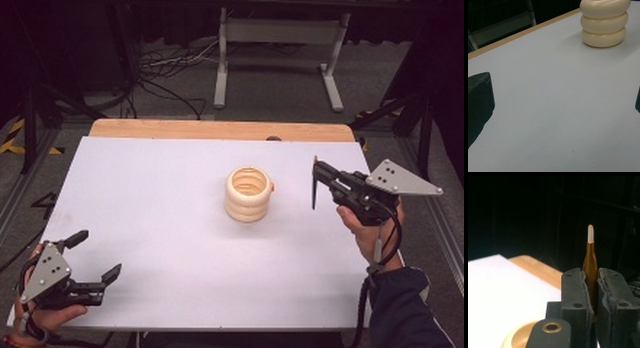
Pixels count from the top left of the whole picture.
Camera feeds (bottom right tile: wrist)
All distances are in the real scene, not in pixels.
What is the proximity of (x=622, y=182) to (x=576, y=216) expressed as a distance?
0.370m

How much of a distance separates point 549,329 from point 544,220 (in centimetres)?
153.3

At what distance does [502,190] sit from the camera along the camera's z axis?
1.441m

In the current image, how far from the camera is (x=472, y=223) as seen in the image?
4.547 feet

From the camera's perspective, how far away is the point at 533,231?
1.720 metres

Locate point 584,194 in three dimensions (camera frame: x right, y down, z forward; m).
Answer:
(0.214, -0.458, 1.649)

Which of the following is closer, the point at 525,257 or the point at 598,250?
the point at 525,257

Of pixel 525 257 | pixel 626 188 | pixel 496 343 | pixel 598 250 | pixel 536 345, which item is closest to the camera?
pixel 536 345

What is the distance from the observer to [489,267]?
66.3 centimetres

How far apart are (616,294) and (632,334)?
0.016 meters

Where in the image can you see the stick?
(590, 265)

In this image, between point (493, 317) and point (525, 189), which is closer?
point (493, 317)

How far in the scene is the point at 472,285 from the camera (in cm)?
57.0

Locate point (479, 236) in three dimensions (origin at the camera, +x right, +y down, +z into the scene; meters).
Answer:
(-0.430, -0.147, 1.443)

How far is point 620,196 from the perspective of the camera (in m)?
1.512

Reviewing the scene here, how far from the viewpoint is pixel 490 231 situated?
1.480 m

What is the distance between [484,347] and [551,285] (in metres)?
0.274

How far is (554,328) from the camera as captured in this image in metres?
0.070
